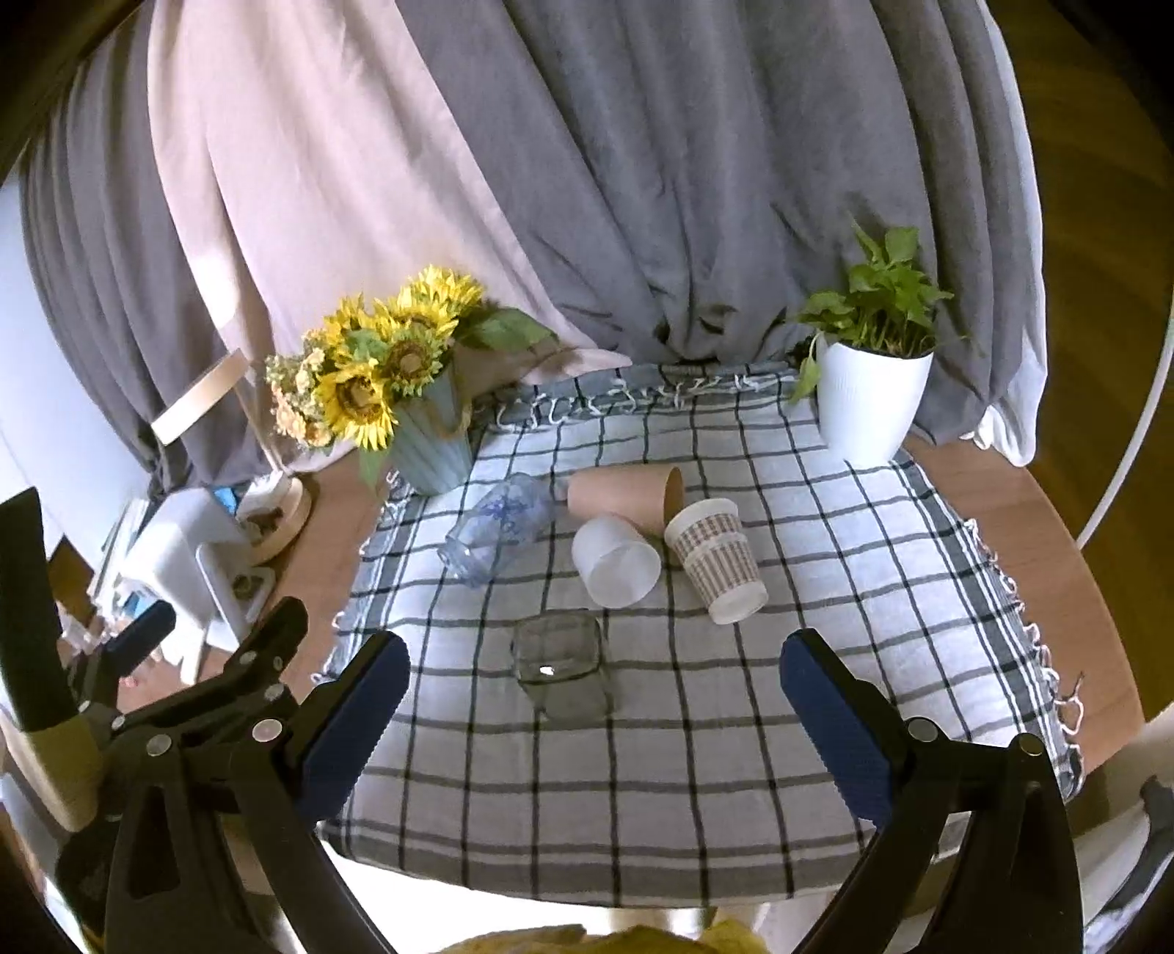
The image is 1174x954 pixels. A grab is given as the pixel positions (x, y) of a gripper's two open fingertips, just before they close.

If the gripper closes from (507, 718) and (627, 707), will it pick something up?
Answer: No

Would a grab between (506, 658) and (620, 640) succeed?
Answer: Yes

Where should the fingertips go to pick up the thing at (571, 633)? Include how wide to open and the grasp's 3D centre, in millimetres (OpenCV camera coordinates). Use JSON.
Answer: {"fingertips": [[508, 664], [620, 647]], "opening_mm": 86, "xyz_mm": [-22, 113, 320]}

